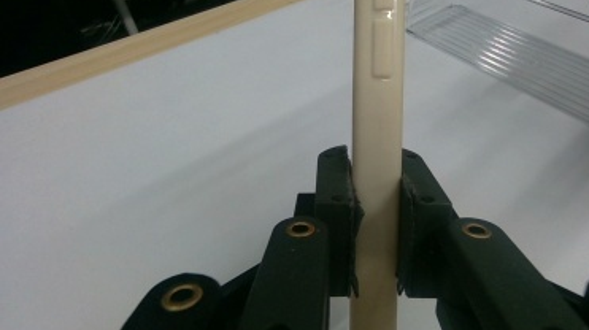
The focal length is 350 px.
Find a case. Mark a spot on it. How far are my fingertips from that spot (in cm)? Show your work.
Where the fingertips would meet: at (368, 173), depth: about 11.2 cm
Case: at (380, 83), depth: about 8.4 cm
Ahead = object depth - fingertip depth = 8.4 - 11.2 = -2.8 cm
Right of the fingertips: about 0.0 cm
Down from the fingertips: about -2.4 cm
Total distance = sqrt(ahead^2 + right^2 + down^2) = sqrt((-2.8)^2 + 0.0^2 + (-2.4)^2) = 3.7 cm
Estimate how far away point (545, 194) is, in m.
0.225
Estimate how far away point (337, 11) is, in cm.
39.3
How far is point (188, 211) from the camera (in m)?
0.217
